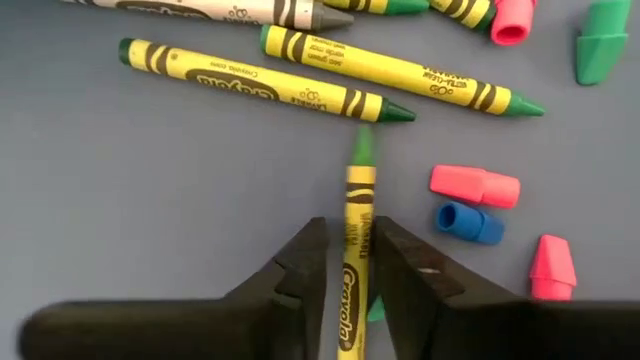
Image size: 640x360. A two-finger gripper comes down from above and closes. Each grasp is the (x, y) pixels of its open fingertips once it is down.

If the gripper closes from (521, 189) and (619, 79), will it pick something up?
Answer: No

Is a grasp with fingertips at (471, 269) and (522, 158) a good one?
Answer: Yes

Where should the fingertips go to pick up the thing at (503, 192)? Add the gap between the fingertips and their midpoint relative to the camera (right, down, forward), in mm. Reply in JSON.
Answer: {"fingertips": [[447, 264], [497, 141]], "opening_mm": 43, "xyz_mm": [49, 7, 105]}

